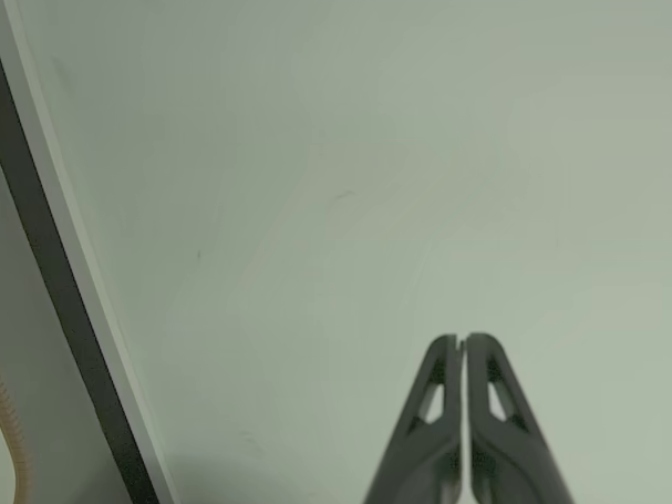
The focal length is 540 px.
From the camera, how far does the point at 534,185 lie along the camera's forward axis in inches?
22.29

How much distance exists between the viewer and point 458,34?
20.78 inches

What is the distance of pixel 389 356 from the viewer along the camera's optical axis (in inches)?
27.18

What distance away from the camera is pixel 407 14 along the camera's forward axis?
532 mm

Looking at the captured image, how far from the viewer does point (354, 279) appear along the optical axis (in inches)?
25.85

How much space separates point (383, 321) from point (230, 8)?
369 mm

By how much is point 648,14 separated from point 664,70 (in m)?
0.06

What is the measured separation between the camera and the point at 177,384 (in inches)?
30.58

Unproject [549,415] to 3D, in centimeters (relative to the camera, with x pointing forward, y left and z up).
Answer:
(65.0, -27.6, -21.3)

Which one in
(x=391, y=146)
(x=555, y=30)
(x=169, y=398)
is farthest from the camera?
(x=169, y=398)

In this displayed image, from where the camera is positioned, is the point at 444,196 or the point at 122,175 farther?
the point at 122,175

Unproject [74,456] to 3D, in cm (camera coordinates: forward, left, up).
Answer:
(76.9, 34.3, -27.4)

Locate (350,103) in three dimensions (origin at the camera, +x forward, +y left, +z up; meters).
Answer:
(0.577, -0.018, 0.151)

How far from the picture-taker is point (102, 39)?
0.61 meters

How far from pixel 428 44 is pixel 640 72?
0.21 meters

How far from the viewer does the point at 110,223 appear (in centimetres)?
69.3

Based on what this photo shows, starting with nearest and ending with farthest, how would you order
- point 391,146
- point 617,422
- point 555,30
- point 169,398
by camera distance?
point 555,30
point 391,146
point 617,422
point 169,398

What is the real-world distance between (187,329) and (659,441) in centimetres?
65.5

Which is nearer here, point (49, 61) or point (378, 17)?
point (378, 17)

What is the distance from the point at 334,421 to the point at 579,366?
344mm

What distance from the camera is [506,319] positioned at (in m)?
0.64

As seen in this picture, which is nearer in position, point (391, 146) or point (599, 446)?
point (391, 146)

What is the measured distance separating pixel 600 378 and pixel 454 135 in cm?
36.6
